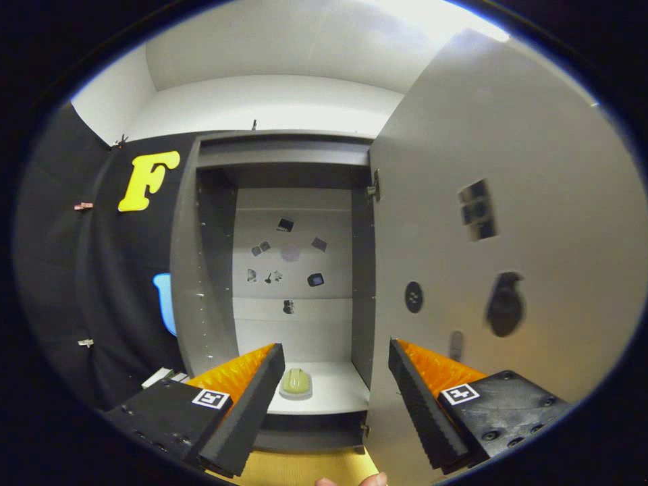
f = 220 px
Operator: Next: depth of point (224, 237) minus depth of the cabinet shelf near (338, 395).
A. 11.3 inches B. 6.2 inches
Robot: B
Operator: For the log: distance between the cabinet shelf near (338, 395) and point (224, 237)?
A. 20.5 inches B. 13.7 inches
Robot: A
Operator: depth from camera for point (231, 210)
A. 23.1 inches B. 52.0 inches C. 34.7 inches
Robot: A
Operator: How far from the camera would you say point (365, 293) is?
A. 41.3 inches B. 19.4 inches C. 88.1 inches
Robot: B
Operator: How far into the scene is point (258, 244), counting from the camera?
A. 13.1 inches B. 7.2 inches C. 23.9 inches
Robot: C
Operator: Report the depth value at point (275, 100).
A. 66.4 inches B. 40.5 inches
Robot: B
Operator: what is distance of point (237, 282) to the camera
A. 22.9 inches B. 37.5 inches
Robot: A
